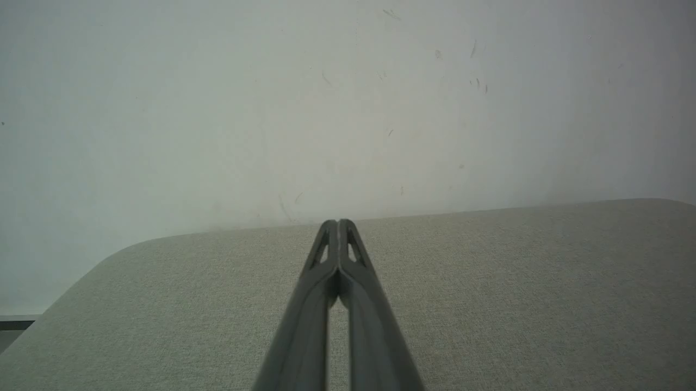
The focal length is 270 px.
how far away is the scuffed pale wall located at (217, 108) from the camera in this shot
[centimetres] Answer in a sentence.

The scuffed pale wall located at (217, 108) appears at a camera distance of 47.7 cm.

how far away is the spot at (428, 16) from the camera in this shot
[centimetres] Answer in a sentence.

The spot at (428, 16) appears at a camera distance of 43.1 cm.

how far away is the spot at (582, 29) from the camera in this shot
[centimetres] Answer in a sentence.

The spot at (582, 29) appears at a camera distance of 46.3 cm.

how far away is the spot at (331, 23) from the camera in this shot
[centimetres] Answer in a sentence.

The spot at (331, 23) appears at a camera distance of 42.6 cm.

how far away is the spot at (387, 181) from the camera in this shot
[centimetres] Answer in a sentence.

The spot at (387, 181) appears at a camera distance of 58.5 cm.

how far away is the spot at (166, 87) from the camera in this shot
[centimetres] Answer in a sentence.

The spot at (166, 87) appears at a camera distance of 45.4 cm.

